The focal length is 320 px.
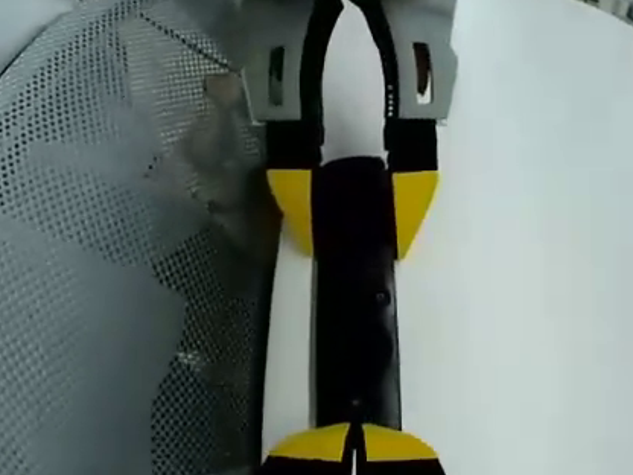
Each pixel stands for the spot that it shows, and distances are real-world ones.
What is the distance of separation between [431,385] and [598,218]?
6.43 inches

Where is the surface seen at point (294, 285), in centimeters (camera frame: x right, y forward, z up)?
(-1.2, 16.8, -2.5)

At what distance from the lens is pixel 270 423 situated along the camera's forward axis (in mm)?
135

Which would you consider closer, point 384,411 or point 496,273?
point 384,411

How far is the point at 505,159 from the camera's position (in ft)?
0.607

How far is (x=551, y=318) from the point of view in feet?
0.444

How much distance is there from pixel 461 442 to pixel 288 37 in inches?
7.94

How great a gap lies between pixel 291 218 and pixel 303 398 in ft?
0.297

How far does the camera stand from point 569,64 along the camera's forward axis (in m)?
0.237

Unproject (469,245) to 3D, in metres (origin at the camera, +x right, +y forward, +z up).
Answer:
(0.083, 0.162, -0.004)

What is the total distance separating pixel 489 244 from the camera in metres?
0.161

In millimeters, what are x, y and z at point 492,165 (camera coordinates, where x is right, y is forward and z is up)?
(113, 184, 50)

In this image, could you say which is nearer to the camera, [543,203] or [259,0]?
[259,0]

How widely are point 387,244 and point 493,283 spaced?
0.203 ft

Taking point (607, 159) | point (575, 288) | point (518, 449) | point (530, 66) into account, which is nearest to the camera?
point (518, 449)

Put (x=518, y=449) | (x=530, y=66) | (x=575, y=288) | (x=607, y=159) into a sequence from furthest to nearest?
(x=530, y=66), (x=607, y=159), (x=575, y=288), (x=518, y=449)

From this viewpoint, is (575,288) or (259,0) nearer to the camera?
(259,0)

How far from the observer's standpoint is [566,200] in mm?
165

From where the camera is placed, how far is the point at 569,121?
0.197 metres

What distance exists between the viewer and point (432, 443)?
0.393 ft

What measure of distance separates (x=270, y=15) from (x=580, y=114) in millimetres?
266

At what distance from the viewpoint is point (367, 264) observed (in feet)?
0.521

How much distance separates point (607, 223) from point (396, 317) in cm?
16.8
